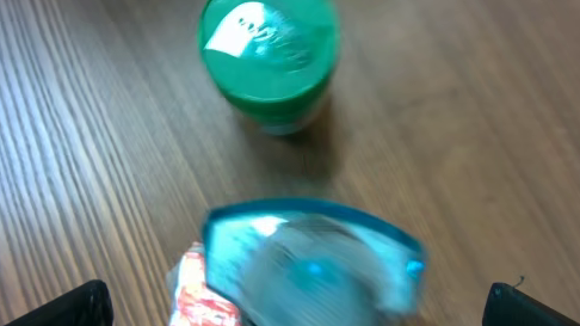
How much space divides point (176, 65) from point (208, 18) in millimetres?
93

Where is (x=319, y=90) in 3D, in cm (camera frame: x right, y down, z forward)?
(1.4, -3.4, 18.1)

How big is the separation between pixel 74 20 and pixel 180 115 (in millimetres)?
101

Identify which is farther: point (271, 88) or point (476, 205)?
point (476, 205)

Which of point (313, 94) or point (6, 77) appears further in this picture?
point (6, 77)

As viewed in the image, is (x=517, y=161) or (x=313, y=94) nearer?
(x=313, y=94)

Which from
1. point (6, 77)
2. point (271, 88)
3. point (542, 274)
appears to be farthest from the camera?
point (6, 77)

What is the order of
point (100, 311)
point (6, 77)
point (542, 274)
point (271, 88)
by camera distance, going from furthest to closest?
point (6, 77) > point (542, 274) > point (271, 88) > point (100, 311)

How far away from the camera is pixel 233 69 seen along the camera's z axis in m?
0.174

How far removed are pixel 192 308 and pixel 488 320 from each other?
0.541 ft

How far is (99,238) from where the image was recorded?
9.92 inches

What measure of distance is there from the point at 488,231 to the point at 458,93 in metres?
0.092

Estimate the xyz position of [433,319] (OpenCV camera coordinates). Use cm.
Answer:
(9.1, 9.8, 24.1)

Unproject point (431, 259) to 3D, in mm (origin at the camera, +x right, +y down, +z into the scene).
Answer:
(90, 62, 245)

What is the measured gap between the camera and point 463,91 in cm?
25.6

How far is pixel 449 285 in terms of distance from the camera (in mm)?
243

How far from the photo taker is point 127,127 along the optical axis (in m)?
0.258

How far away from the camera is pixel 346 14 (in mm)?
263

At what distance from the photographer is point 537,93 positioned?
0.833 ft

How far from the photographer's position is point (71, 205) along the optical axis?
10.02 inches

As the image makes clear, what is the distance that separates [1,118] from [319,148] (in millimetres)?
214

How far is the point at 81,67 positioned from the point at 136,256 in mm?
132

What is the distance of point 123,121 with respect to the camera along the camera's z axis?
259 mm
